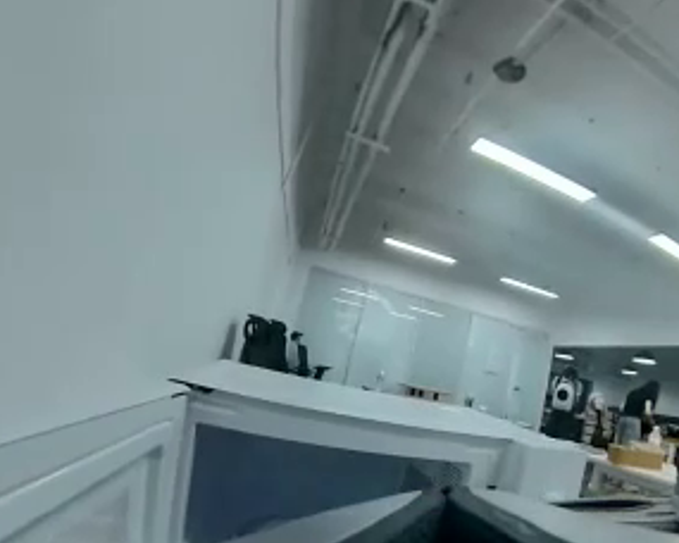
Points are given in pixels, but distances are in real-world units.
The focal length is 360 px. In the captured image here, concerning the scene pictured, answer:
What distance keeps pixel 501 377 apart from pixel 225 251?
4.854 meters

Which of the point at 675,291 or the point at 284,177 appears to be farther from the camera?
the point at 675,291

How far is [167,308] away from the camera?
3.806 feet

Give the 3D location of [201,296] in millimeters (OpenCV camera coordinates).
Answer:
(-571, 95, 1508)

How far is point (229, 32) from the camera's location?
3.032 feet

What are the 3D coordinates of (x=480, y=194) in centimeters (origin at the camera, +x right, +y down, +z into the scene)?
(185.5, -109.5, 461.4)

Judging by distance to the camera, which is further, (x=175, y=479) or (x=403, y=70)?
(x=403, y=70)

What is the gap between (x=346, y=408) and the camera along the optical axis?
0.367 meters

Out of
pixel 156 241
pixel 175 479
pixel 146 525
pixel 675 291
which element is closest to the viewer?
pixel 146 525

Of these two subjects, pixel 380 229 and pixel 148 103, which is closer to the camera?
pixel 148 103

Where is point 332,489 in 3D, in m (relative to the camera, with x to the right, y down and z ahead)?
(-0.016, 0.222, 0.336)

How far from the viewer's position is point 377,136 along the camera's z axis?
9.200 ft

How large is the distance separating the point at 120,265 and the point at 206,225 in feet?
1.851

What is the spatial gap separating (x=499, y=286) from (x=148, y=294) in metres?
5.373

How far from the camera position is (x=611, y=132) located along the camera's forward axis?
2721 mm

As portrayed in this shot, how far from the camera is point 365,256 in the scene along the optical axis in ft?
18.482

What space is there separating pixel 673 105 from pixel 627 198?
1.569 meters

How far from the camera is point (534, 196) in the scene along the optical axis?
4.172m

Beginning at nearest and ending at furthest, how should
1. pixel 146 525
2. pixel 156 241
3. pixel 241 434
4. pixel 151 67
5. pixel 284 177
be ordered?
pixel 146 525 → pixel 241 434 → pixel 151 67 → pixel 156 241 → pixel 284 177

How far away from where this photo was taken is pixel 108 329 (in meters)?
0.791

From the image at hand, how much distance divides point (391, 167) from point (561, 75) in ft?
8.512

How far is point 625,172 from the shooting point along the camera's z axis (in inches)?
120.82

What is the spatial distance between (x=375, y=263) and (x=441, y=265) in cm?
106.1
